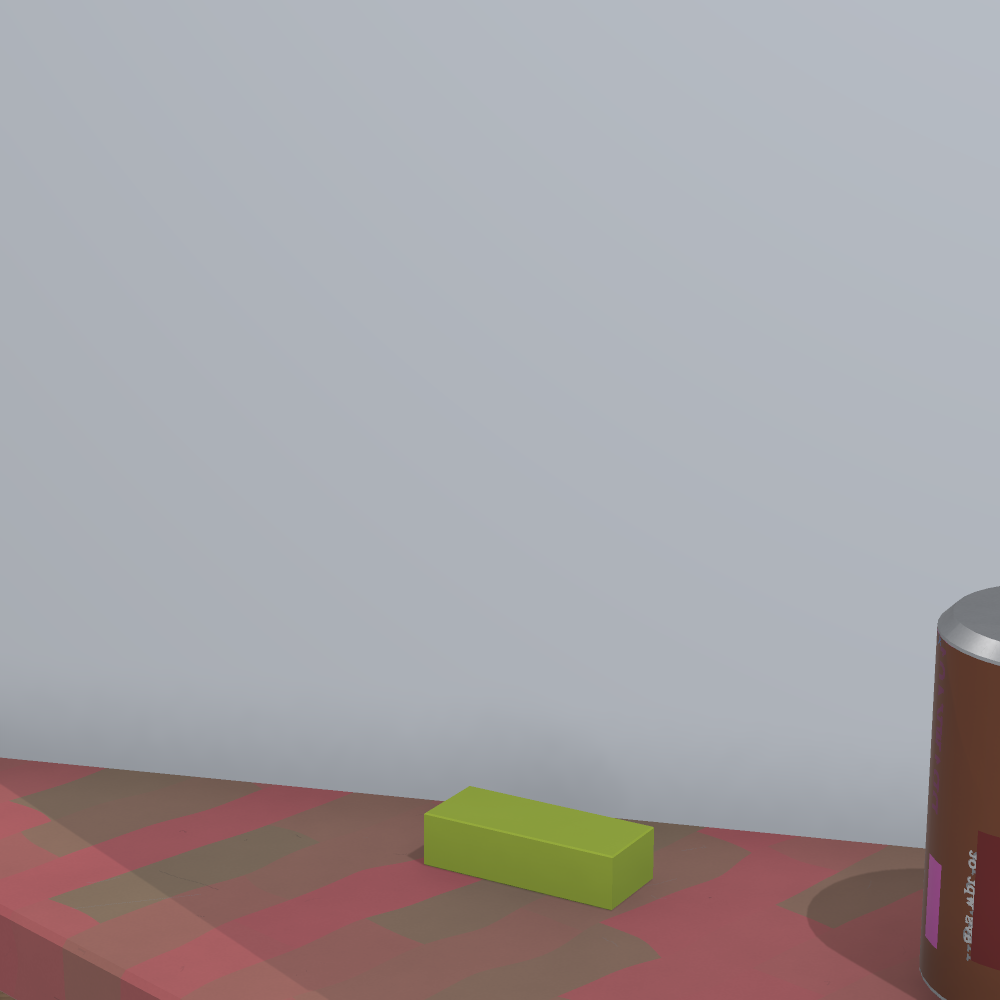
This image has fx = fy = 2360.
- What's the range from the camera to the spot at (263, 756) (inches)?
- Approximately 32.0 inches.
- How far is the block seen at (539, 847) from where the picture was taken (inches)?
- Approximately 28.5 inches.
- Give me the depth of the spot at (526, 548). (in inches)
- Approximately 30.4 inches.
- From the camera, how far is the spot at (523, 596) (inches)?
- Approximately 30.6 inches.
- What's the distance from my viewpoint to the spot at (990, 413) (inches)?
- Approximately 28.5 inches.
- Determine whether the spot at (657, 336) is located at a distance greater than 20 inches from the camera.
- Yes.
- Find out if the spot at (417, 797) is farther than 60 inches from the camera
- No.
- What depth would a depth sensor at the camera report for the spot at (233, 308) (inches)?
- Approximately 30.5 inches.
